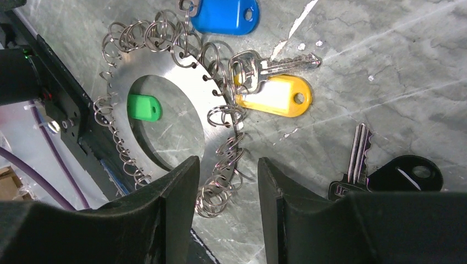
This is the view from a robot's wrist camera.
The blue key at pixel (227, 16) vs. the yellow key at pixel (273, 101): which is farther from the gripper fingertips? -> the blue key
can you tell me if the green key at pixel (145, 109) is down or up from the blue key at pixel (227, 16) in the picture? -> down
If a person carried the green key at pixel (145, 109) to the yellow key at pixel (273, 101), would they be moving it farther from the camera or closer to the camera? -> closer
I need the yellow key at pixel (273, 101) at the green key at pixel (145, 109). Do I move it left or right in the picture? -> left
